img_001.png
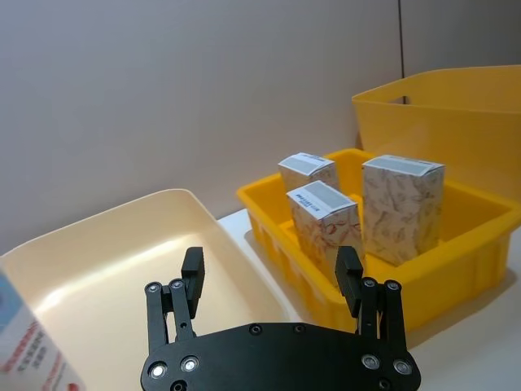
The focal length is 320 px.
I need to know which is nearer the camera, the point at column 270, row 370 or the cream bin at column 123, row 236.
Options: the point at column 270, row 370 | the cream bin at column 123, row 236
the point at column 270, row 370
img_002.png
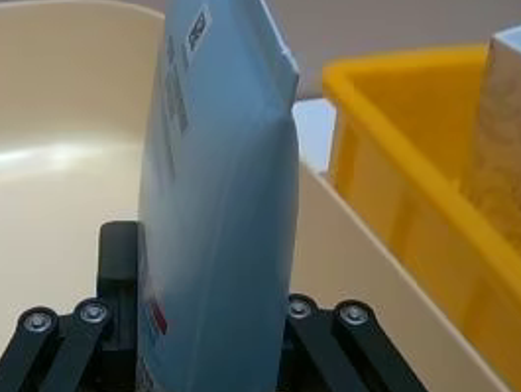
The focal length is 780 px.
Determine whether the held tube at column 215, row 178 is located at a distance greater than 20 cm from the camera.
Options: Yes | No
No
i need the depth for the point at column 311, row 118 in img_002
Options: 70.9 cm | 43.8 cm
43.8 cm
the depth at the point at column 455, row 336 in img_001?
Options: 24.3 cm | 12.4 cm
24.3 cm
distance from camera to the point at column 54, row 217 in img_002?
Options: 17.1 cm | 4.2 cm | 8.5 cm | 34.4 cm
34.4 cm
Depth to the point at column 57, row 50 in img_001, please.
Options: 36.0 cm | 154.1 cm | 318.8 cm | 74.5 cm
36.0 cm
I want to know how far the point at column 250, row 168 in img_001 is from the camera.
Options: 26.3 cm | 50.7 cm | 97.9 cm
50.7 cm
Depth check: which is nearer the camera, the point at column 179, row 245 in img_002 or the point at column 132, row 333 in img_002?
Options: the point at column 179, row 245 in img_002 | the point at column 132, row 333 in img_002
the point at column 179, row 245 in img_002
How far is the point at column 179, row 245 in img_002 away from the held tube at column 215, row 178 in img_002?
2.1 cm
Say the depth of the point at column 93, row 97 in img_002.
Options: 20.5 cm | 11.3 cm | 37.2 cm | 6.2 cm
37.2 cm
